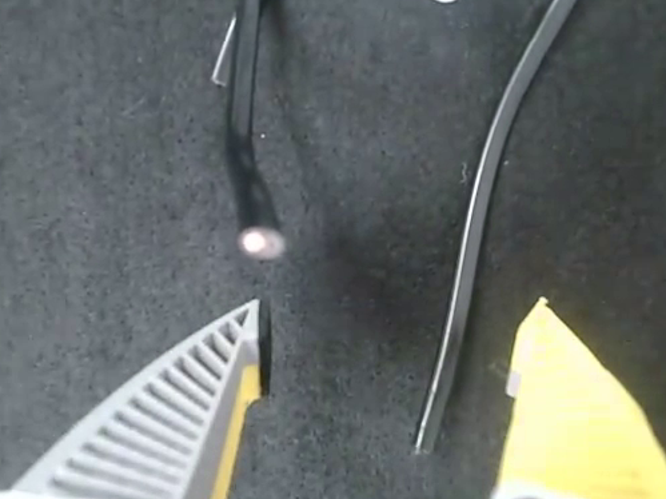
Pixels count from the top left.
Question: What's the straight distance from pixel <287, 420> over to pixel <482, 411>, in mm? No need to be exact. Return JSON.
Answer: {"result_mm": 46}

Question: Pixel <207, 343> or pixel <398, 14>, farther from camera? Return JSON.
Answer: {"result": "pixel <398, 14>"}

Question: Find the distance between pixel <626, 99> and the camera. (Unit: mm) No need to be exact. Return JSON.
Answer: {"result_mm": 137}

Question: Is pixel <407, 464> nearer than 240 mm to the camera or not? Return JSON.
Answer: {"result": true}

Question: From the camera, how far is pixel <62, 235>, in mm? No need to be exact. Return JSON.
Answer: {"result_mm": 144}

